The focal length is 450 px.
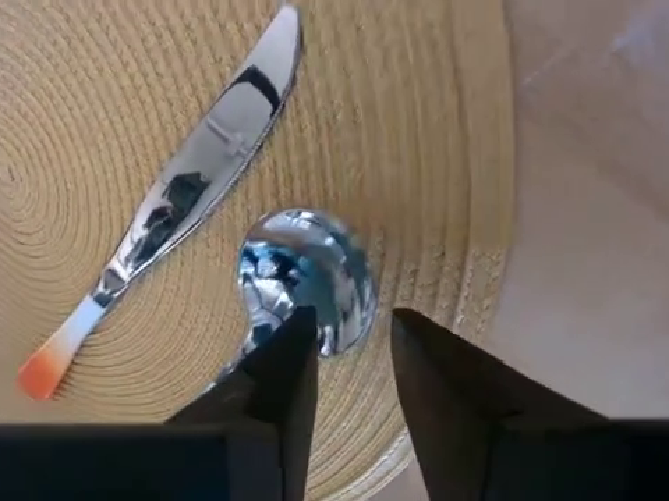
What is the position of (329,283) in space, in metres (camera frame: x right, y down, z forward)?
(-0.002, 0.009, 0.130)

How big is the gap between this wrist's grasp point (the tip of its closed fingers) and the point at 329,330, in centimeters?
2.7

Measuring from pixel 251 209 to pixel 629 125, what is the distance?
0.09 meters

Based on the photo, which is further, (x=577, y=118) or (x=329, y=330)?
(x=329, y=330)

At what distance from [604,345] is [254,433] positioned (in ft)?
0.32

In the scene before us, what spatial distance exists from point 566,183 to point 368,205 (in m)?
0.05

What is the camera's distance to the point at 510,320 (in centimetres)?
11.6

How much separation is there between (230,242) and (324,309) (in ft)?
0.12

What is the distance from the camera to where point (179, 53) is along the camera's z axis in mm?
125

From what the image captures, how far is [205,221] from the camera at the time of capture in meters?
0.14

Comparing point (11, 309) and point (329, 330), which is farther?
point (11, 309)

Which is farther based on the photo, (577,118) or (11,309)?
(11,309)

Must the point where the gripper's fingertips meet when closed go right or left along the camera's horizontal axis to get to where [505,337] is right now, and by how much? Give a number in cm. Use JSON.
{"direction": "right", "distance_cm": 3.7}

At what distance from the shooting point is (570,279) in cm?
10.6

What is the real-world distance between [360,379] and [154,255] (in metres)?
0.08

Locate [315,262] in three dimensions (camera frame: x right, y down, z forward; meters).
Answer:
(-0.005, 0.003, 0.129)

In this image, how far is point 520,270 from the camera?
110 mm

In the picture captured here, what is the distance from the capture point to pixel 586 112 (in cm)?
9.4

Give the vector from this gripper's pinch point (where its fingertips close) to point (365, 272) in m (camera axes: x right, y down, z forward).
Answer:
(0.002, -0.013, 0.018)

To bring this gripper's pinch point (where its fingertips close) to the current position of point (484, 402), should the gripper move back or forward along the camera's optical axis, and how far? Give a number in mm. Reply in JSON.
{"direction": "back", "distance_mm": 45}

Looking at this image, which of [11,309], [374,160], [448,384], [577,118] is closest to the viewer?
[448,384]

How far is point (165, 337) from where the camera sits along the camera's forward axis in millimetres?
173

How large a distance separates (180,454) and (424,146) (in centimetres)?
9.0

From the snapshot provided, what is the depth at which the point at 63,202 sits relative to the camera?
16.8 centimetres

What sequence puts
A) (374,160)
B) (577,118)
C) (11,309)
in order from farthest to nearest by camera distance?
(11,309), (374,160), (577,118)

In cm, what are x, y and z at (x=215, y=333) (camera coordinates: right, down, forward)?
(-4.2, 2.9, 16.0)

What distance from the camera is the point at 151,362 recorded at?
0.598ft
